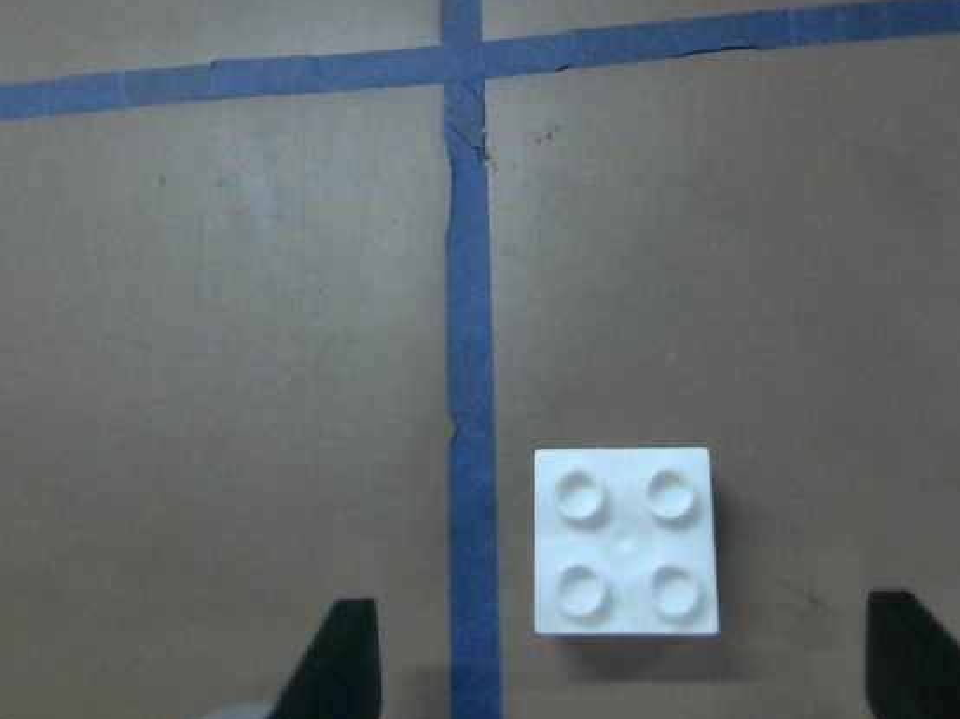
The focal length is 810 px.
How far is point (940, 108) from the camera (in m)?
0.177
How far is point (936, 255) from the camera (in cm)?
16.9
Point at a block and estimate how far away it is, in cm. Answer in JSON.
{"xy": [626, 550], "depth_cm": 14.2}
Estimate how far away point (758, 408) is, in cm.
16.4
